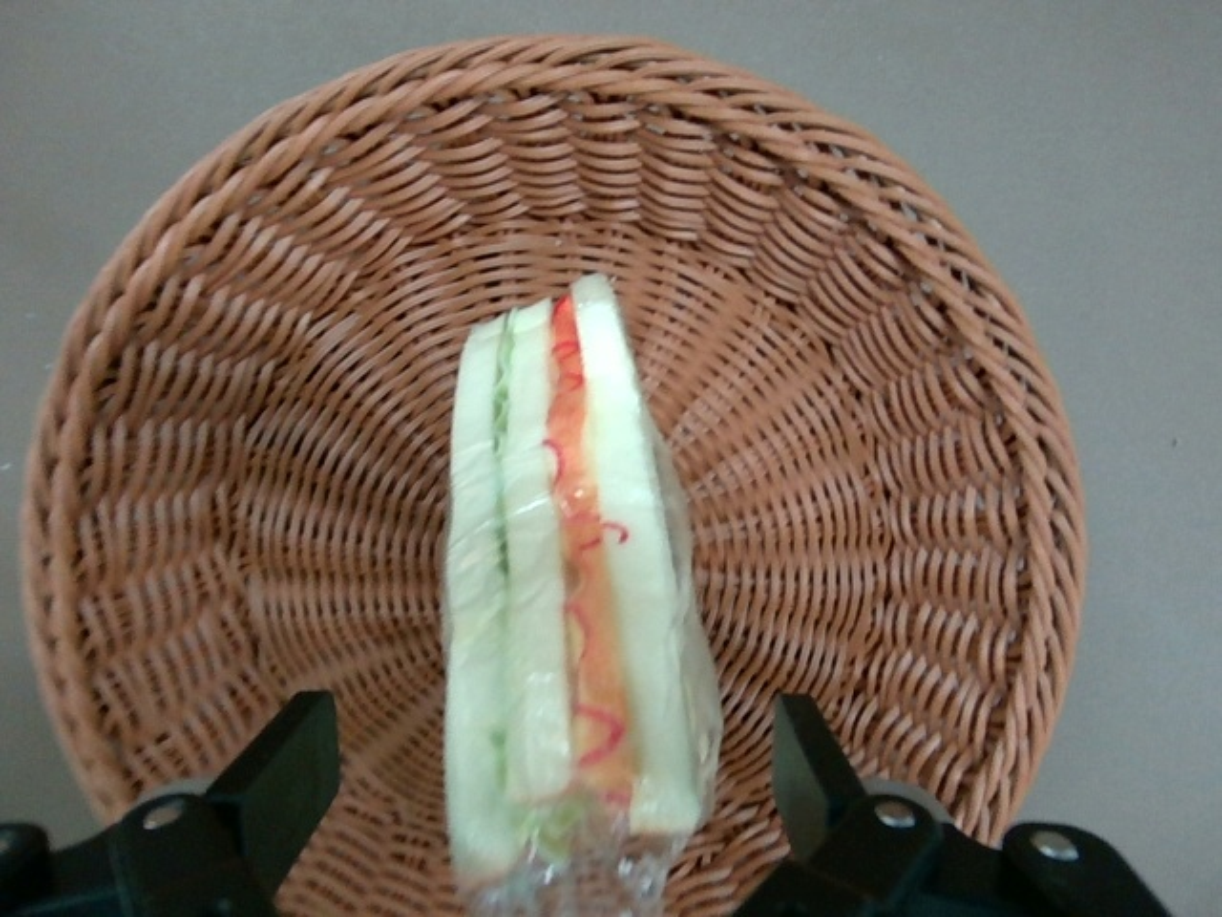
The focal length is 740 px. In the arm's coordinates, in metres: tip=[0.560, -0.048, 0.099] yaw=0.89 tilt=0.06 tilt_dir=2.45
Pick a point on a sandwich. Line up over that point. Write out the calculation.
Sandwich: pixel (569, 614)
Going straight down, the gripper lands at: (561, 705)
Offset right in the picture ~ 0.003 m
Offset up in the picture ~ 0.024 m
Picture right, in the arm's axes = (cos(yaw), sin(yaw)) = (cos(0.89), sin(0.89)) = (0.629, 0.777)
Picture up, in the arm's axes = (-sin(yaw), cos(yaw)) = (-0.777, 0.629)
Move = offset right * picture right + offset up * picture up = 0.003 * (0.629, 0.777) + 0.024 * (-0.777, 0.629) = (-0.017, 0.017) m
New position = tip + move = (0.560, -0.048) + (-0.017, 0.017) = (0.543, -0.031) m
Length of the move = sqrt((-0.017)**2 + 0.017**2) = 0.024 m
Lined up before the move (within 0.02 m)? 0.024 >= 0.02, so no
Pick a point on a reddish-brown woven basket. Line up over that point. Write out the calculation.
Reddish-brown woven basket: pixel (879, 381)
Going straight down, the gripper lands at: (561, 705)
Offset right in the picture ~ 0.096 m
Offset up in the picture ~ 0.071 m
Picture right, in the arm's axes = (cos(yaw), sin(yaw)) = (cos(0.89), sin(0.89)) = (0.629, 0.777)
Picture up, in the arm's axes = (-sin(yaw), cos(yaw)) = (-0.777, 0.629)
Move = offset right * picture right + offset up * picture up = 0.096 * (0.629, 0.777) + 0.071 * (-0.777, 0.629) = (0.005, 0.119) m
New position = tip + move = (0.560, -0.048) + (0.005, 0.119) = (0.565, 0.071) m
Length of the move = sqrt(0.005**2 + 0.119**2) = 0.119 m
Lined up before the move (within 0.02 m)? 0.119 >= 0.02, so no
